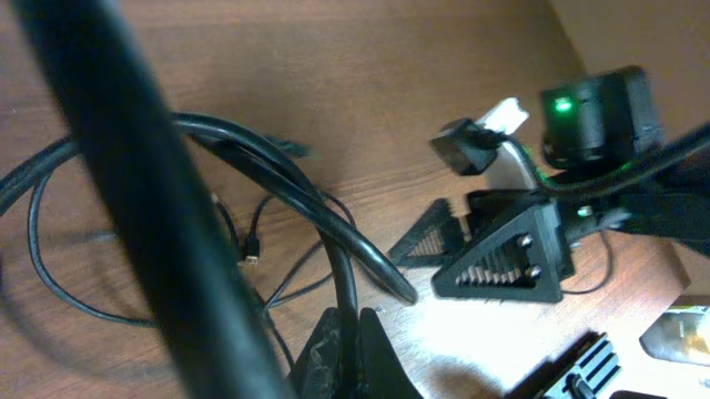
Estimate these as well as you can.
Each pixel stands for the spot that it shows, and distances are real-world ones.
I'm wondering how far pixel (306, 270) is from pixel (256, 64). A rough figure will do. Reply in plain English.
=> approx 10 in
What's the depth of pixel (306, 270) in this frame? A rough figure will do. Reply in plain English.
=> The camera is 16 in from pixel (306, 270).
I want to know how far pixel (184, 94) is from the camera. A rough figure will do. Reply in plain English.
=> Around 16 in.
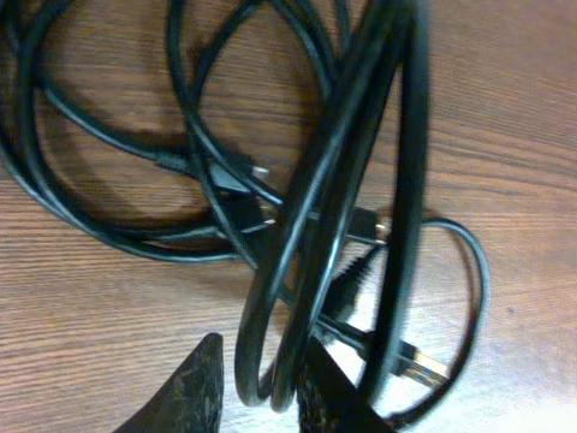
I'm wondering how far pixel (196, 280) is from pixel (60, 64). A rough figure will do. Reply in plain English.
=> approx 4 in
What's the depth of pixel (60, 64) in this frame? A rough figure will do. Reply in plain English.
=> The camera is 5 in from pixel (60, 64).
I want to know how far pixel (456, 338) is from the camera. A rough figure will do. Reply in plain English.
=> Around 10 in.
